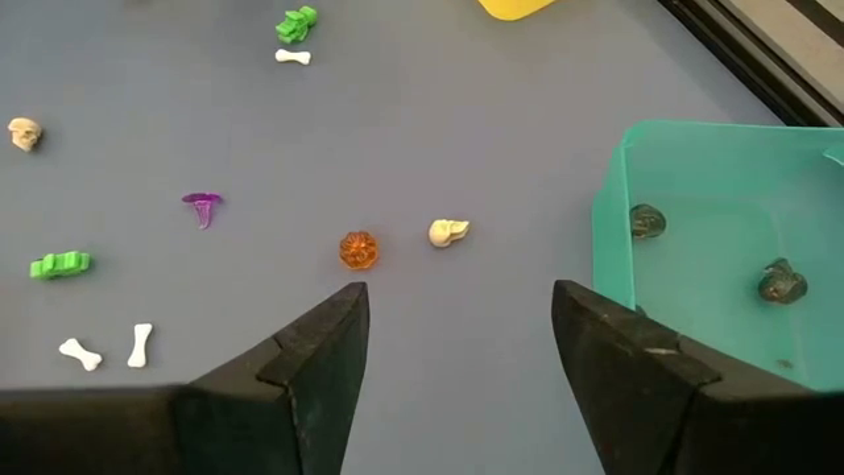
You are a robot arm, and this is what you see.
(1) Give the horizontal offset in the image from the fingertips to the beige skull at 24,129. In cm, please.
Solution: To line the gripper up with the beige skull at 24,129, it needs to move 28.4 cm to the left.
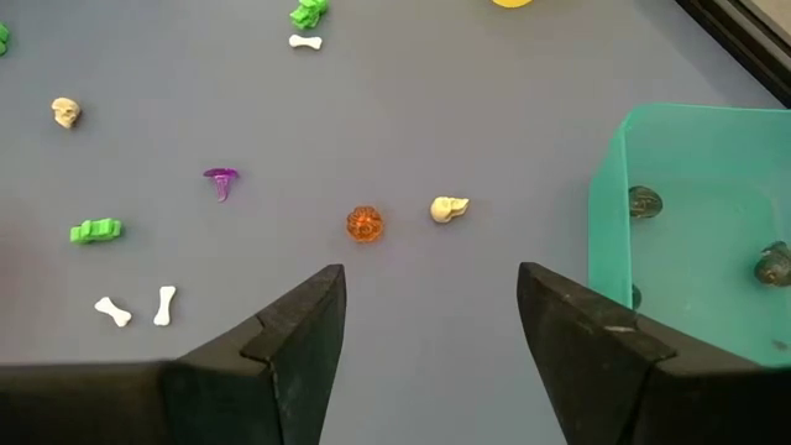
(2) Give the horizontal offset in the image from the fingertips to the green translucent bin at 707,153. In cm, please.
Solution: To line the gripper up with the green translucent bin at 707,153, it needs to move 17.2 cm to the right.
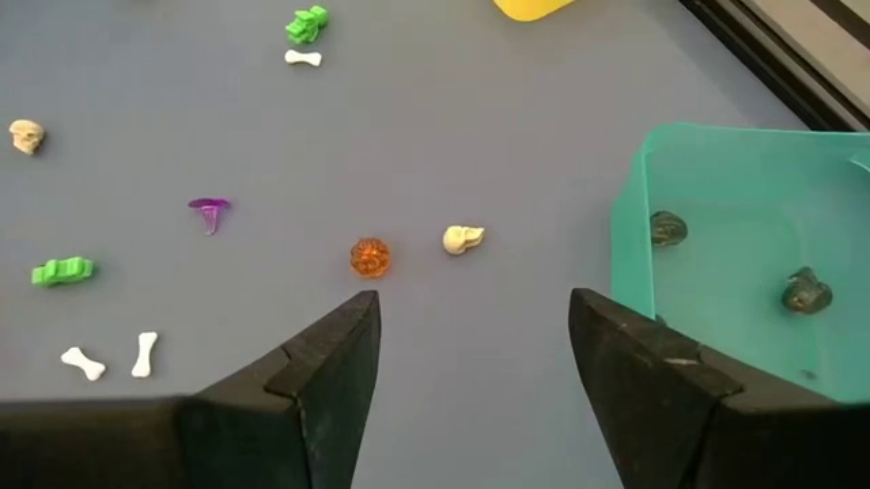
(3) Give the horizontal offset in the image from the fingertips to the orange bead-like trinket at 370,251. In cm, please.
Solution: To line the gripper up with the orange bead-like trinket at 370,251, it needs to move 4.7 cm to the left.
